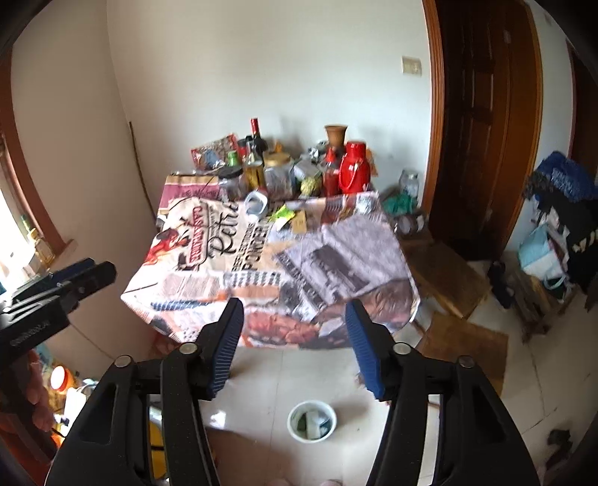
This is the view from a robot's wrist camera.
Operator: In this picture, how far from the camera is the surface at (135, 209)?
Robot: Looks like 103.4 centimeters.
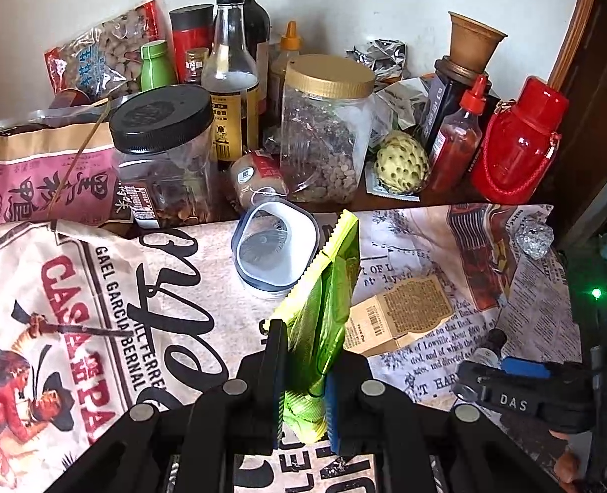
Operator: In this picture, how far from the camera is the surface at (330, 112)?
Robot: Looks like 26.0 centimeters.
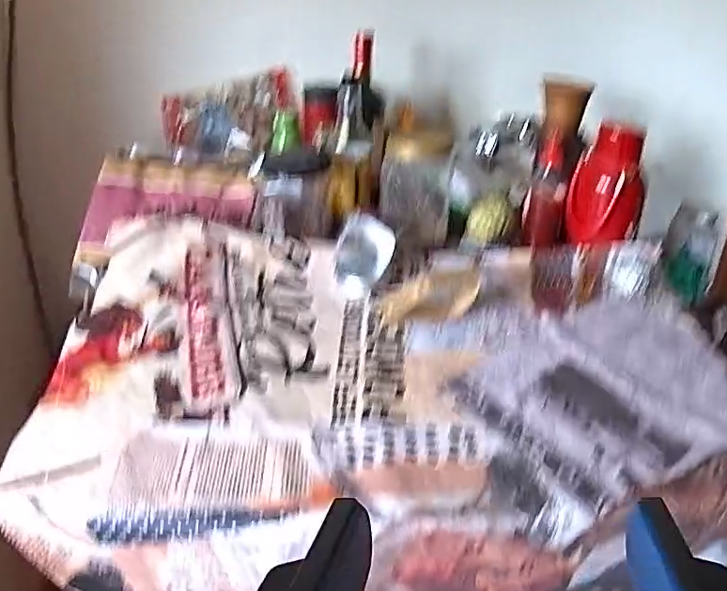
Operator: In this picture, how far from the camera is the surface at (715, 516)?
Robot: Looks like 40.3 centimeters.
